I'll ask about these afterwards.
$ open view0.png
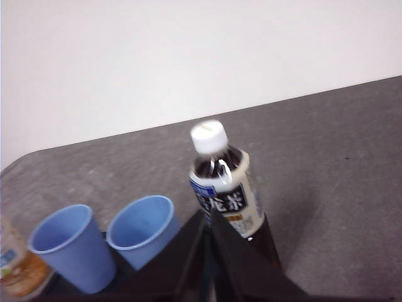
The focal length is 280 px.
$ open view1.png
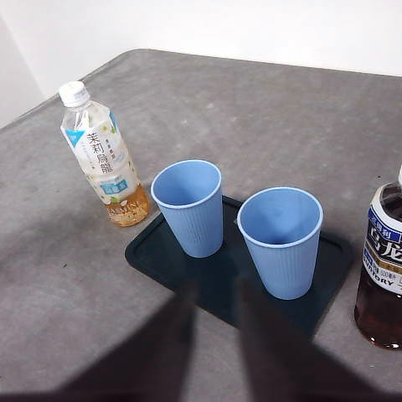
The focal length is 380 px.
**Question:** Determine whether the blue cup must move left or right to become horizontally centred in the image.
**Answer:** left

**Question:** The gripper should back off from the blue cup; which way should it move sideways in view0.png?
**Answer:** right

